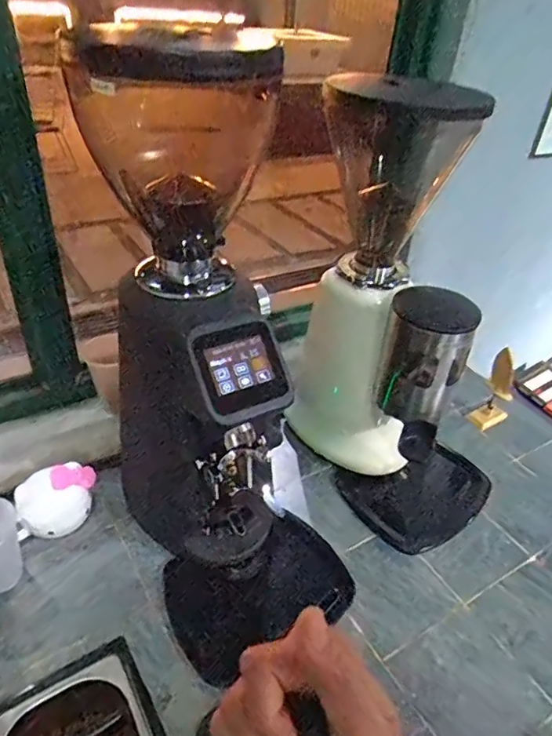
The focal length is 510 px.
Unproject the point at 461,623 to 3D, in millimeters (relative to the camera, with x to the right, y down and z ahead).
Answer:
(258, 355, 713)

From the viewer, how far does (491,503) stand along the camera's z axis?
88.7cm

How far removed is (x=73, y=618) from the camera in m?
0.69

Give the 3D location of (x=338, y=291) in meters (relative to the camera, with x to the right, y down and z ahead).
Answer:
(0.099, -0.121, 0.812)

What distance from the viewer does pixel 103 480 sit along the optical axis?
81.6 centimetres

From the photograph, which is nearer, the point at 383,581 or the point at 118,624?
the point at 118,624

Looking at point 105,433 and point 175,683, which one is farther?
point 105,433

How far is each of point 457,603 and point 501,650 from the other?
0.07 meters

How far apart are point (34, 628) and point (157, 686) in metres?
0.19

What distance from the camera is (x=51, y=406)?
85.6cm

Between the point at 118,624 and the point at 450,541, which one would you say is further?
the point at 450,541

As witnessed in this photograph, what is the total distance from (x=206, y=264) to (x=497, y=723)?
2.144ft

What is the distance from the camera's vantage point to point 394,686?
637 mm

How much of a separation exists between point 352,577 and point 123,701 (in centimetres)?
33.7

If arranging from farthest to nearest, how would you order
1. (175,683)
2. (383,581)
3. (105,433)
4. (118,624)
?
(105,433) → (383,581) → (118,624) → (175,683)

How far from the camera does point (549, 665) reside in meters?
0.67

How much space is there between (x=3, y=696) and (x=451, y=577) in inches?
24.07

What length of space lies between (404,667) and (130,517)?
0.44 m

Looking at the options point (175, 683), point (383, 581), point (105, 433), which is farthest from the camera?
point (105, 433)

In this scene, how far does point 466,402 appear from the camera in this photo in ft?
3.68

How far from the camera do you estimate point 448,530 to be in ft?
2.72

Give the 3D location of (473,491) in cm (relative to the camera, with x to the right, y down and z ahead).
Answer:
(34.7, 21.6, 89.9)

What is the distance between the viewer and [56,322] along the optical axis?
0.82 metres
